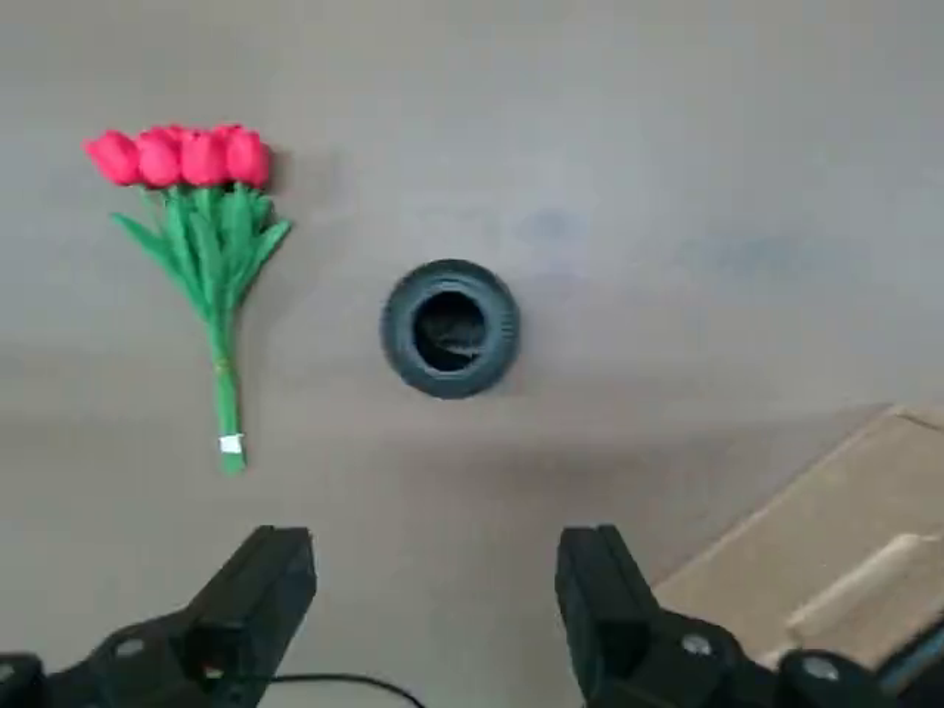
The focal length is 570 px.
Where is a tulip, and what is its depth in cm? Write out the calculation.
Location: (112, 151)
Endpoints: (99, 167), (136, 149)
Apparent size = sqrt((136 - 99)^2 + (167 - 149)^2) = 41 px
Actual size ≈ 3.3 cm
Distance = focal length * actual size / apparent size = 570 * 3.3 / 41 = 45.9 cm
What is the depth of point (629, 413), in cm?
57.4
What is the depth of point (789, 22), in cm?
51.3
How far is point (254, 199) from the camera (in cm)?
52.5
